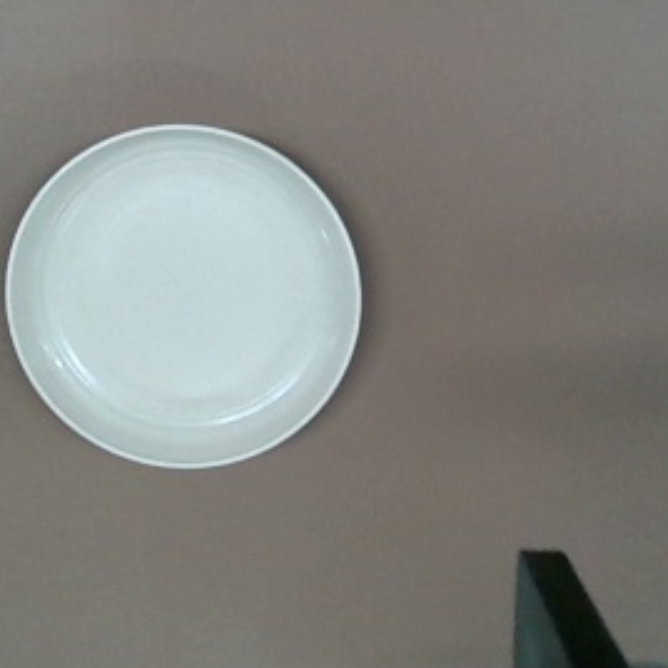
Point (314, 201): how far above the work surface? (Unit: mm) It's 20 mm up.
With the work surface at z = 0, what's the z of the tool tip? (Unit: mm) The tips are 396 mm up.
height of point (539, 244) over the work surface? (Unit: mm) It's 0 mm up.
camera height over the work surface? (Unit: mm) The camera is at 546 mm.
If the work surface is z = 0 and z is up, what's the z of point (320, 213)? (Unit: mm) Its height is 19 mm.
